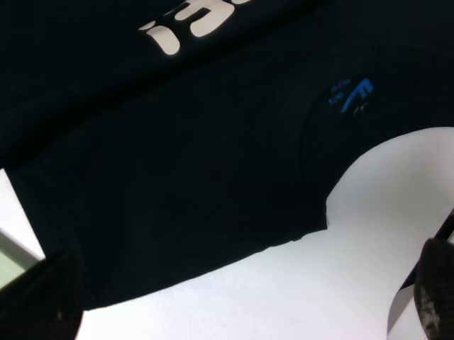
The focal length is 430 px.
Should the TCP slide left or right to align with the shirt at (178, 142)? left
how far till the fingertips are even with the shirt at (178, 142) 19.0 cm
